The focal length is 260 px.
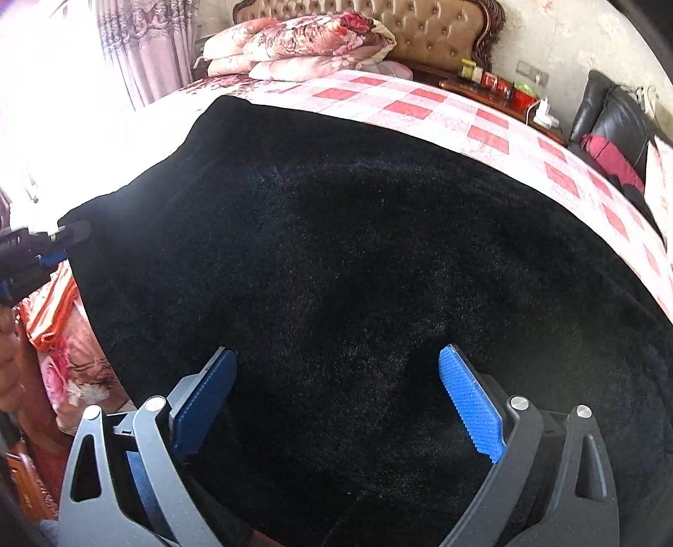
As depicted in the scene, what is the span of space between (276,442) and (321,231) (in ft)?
0.38

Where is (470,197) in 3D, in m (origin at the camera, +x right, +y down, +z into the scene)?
(0.092, -0.058, 0.159)

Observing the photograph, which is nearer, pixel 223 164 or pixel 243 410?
pixel 243 410

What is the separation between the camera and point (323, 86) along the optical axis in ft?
1.15

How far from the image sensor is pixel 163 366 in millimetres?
111

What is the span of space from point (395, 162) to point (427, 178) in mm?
32

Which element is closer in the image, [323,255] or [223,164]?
[323,255]

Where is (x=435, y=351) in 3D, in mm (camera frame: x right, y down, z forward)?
(46, 34, 115)

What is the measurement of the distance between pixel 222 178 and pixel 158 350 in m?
0.14

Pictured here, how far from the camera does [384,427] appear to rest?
9.9 cm

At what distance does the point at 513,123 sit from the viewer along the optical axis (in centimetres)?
31.7

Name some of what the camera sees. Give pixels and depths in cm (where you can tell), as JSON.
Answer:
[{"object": "black chair", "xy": [609, 118]}, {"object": "red-and-white checked cloth", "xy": [420, 110], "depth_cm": 29.5}, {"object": "tufted headboard", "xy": [420, 25]}]

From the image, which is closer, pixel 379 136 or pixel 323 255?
pixel 323 255

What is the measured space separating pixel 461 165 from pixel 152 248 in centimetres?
24.8

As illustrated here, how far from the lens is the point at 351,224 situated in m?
0.15

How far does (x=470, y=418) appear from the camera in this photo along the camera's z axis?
0.08 meters

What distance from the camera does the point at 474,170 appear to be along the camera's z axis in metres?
0.18

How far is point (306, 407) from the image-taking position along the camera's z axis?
0.10 metres
